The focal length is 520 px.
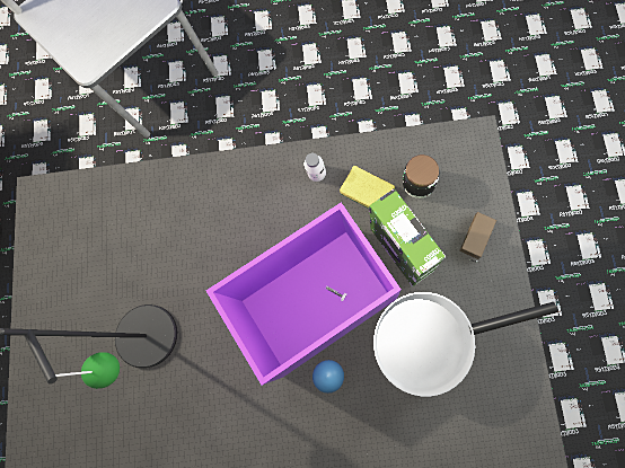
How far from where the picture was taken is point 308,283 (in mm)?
1191

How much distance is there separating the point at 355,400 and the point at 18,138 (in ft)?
6.196

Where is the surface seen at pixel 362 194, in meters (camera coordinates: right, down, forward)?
(0.117, -0.091, 1.192)

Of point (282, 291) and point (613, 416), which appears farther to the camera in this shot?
point (613, 416)

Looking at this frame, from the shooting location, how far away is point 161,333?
1.198 m

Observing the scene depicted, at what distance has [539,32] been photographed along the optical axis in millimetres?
2088

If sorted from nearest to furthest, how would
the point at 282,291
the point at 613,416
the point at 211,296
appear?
the point at 211,296 < the point at 282,291 < the point at 613,416

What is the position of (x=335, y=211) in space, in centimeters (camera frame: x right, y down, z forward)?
(4.5, -4.3, 99.3)

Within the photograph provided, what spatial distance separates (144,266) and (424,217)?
0.657 meters

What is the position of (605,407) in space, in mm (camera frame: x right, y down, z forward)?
(1026, 610, 1777)

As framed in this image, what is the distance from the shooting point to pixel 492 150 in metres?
1.204

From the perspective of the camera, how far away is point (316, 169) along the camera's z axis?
117.0cm

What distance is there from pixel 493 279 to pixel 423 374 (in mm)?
262

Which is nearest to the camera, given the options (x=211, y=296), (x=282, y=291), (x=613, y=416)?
(x=211, y=296)

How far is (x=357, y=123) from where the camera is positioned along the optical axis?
2101mm

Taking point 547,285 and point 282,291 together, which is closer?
point 282,291

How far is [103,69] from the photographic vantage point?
1.754 metres

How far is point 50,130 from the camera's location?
225.5 cm

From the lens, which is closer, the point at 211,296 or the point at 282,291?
the point at 211,296

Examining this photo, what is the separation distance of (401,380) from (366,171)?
0.470 metres

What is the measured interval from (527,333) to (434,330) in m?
0.201

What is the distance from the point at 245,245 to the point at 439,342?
49.0 centimetres

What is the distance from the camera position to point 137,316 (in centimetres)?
121.2
